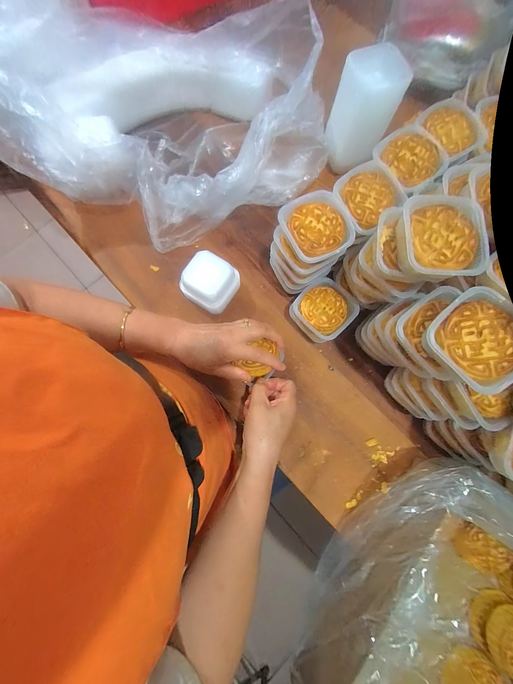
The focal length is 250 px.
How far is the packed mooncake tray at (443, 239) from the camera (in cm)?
24.1
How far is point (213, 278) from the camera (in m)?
0.370
